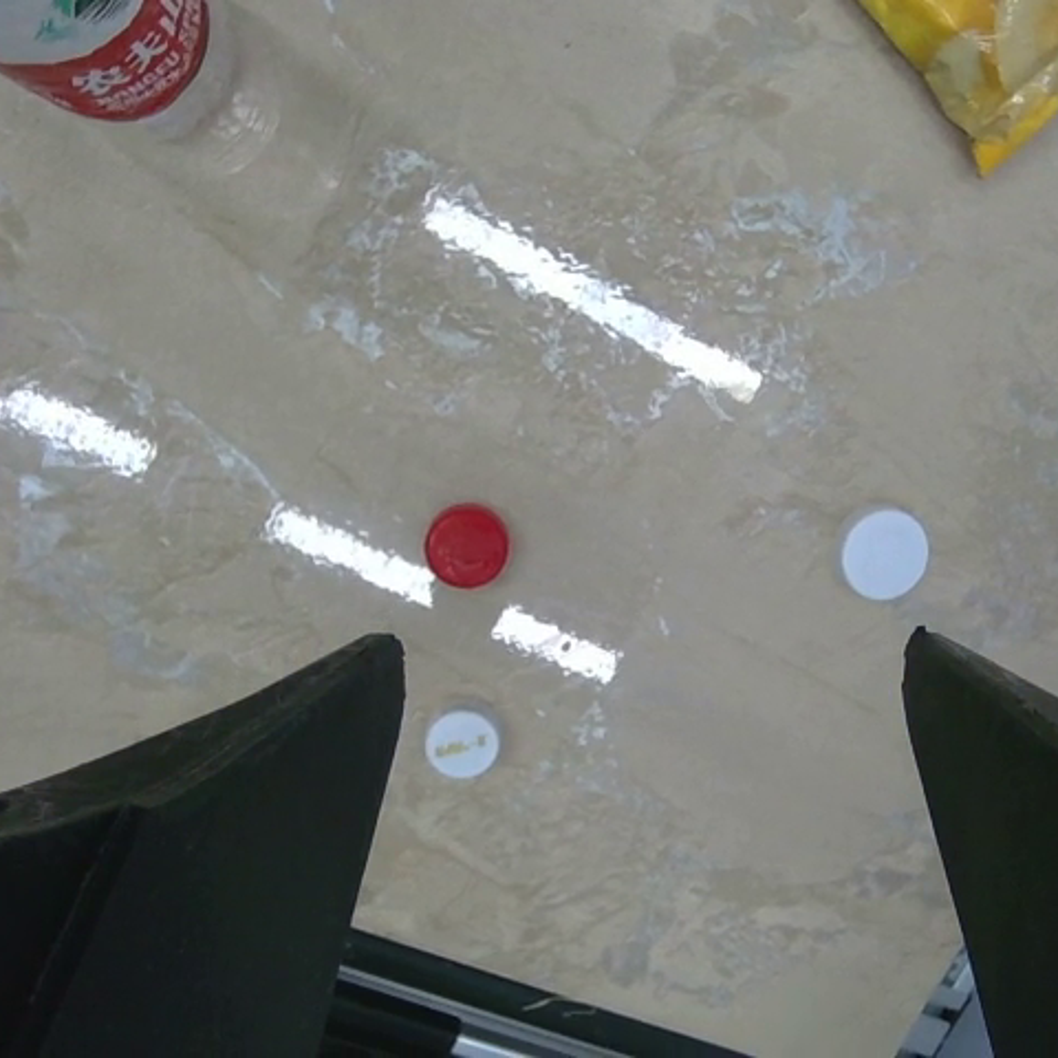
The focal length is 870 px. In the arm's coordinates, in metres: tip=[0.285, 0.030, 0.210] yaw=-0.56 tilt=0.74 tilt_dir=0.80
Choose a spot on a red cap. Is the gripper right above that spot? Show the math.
Red cap: at (468, 541)
Spot straight below the gripper: (562, 508)
Gap right in the picture ≈ -0.036 m
Gap up in the picture ≈ -0.011 m
Picture right, in the arm's axes = (cos(yaw), sin(yaw)) = (cos(-0.56), sin(-0.56)) = (0.847, -0.531)
Picture up, in the arm's axes = (-sin(yaw), cos(yaw)) = (0.531, 0.847)
Move = gap right * picture right + gap up * picture up = -0.036 * (0.847, -0.531) + (-0.011) * (0.531, 0.847) = (-0.036, 0.010) m
Target = tip + move = (0.285, 0.030) + (-0.036, 0.010) = (0.249, 0.040) m
Length of the move = sqrt((-0.036)^2 + 0.010^2) = 0.037 m
Lined up (within 0.02 m)? 0.037 >= 0.02, so no
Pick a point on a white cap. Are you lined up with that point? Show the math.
White cap: at (884, 549)
Spot straight below the gripper: (562, 508)
Gap right in the picture ≈ 0.131 m
Gap up in the picture ≈ -0.019 m
Picture right, in the arm's axes = (cos(yaw), sin(yaw)) = (cos(-0.56), sin(-0.56)) = (0.847, -0.531)
Picture up, in the arm's axes = (-sin(yaw), cos(yaw)) = (0.531, 0.847)
Move = gap right * picture right + gap up * picture up = 0.131 * (0.847, -0.531) + (-0.019) * (0.531, 0.847) = (0.101, -0.086) m
Target = tip + move = (0.285, 0.030) + (0.101, -0.086) = (0.386, -0.056) m
Length of the move = sqrt(0.101^2 + (-0.086)^2) = 0.133 m
Lined up (within 0.02 m)? 0.133 >= 0.02, so no
